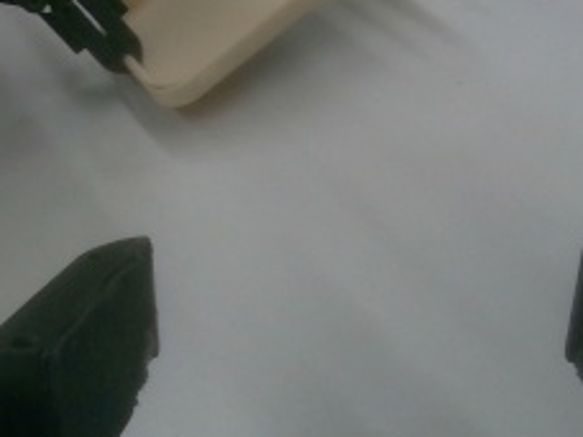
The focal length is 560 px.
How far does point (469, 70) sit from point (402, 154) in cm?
6.3

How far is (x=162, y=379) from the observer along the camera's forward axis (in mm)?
183

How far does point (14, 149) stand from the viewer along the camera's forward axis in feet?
0.80

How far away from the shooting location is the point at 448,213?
214mm

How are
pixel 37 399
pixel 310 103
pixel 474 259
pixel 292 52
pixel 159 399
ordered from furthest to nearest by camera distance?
pixel 292 52
pixel 310 103
pixel 474 259
pixel 159 399
pixel 37 399

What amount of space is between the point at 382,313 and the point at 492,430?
0.05 metres

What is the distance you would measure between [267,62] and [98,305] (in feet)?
0.69

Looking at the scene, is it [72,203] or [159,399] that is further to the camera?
[72,203]

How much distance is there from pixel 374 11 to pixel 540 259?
15.6cm

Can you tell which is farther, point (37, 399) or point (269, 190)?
point (269, 190)

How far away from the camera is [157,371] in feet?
0.60

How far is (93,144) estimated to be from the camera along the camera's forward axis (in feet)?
0.80

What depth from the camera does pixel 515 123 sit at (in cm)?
23.8

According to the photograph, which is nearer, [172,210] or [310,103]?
[172,210]

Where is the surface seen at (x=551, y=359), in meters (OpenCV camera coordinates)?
(0.086, 0.046, 0.179)

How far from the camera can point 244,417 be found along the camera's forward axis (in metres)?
0.17

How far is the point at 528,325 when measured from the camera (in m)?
0.19

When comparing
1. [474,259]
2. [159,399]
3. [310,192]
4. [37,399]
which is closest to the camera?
[37,399]

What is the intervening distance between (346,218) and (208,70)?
0.290 ft

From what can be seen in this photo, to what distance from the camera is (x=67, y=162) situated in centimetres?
23.8

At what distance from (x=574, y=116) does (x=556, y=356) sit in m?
0.11

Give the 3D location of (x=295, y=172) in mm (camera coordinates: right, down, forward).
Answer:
(2, -19, 229)

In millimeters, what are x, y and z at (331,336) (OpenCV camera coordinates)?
(14, 40, 188)
